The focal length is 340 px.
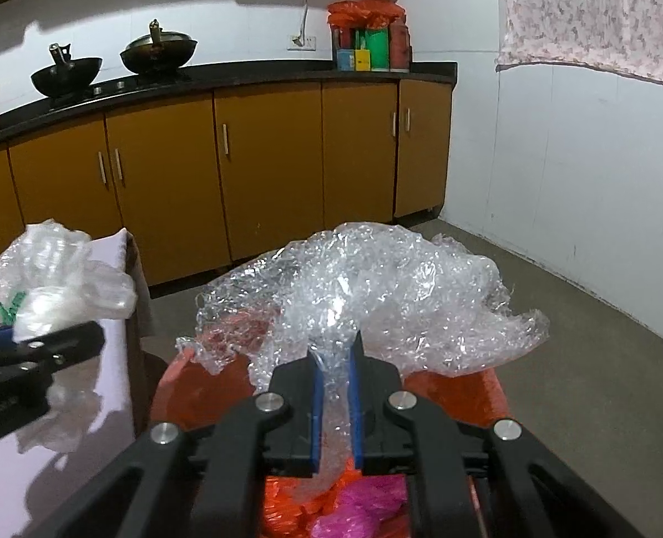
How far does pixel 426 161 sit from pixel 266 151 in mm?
825

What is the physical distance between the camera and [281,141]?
1199 millimetres

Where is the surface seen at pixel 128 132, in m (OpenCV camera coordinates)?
(-0.666, -0.438, 0.908)

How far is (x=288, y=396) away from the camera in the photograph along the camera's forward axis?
3.25 inches

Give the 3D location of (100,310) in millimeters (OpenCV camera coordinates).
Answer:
(-126, 24, 155)

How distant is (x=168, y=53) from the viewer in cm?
99.2

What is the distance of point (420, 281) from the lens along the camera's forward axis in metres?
0.12

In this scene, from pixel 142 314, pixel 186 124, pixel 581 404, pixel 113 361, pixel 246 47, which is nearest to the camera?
pixel 113 361

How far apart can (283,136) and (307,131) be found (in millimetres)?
99

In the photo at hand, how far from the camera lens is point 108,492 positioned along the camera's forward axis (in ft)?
0.15

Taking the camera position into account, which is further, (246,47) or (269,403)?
(246,47)

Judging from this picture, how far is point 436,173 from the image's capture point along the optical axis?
65.41 inches

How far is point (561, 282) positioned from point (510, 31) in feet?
3.81

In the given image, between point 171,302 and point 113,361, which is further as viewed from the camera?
point 171,302

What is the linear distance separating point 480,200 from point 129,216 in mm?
1551

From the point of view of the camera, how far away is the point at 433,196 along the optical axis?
172.2cm

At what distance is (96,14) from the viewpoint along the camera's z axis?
3.141 feet

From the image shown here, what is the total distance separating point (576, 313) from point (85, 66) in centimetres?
207.9

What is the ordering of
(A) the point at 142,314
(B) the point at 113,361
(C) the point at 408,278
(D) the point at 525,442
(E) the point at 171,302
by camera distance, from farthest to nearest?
1. (E) the point at 171,302
2. (A) the point at 142,314
3. (B) the point at 113,361
4. (C) the point at 408,278
5. (D) the point at 525,442

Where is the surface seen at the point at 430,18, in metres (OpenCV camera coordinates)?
(0.532, -1.331, 1.401)

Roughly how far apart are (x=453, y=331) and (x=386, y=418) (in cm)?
5.8

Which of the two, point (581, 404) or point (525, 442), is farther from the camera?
point (581, 404)

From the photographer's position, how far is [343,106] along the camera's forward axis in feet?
4.11
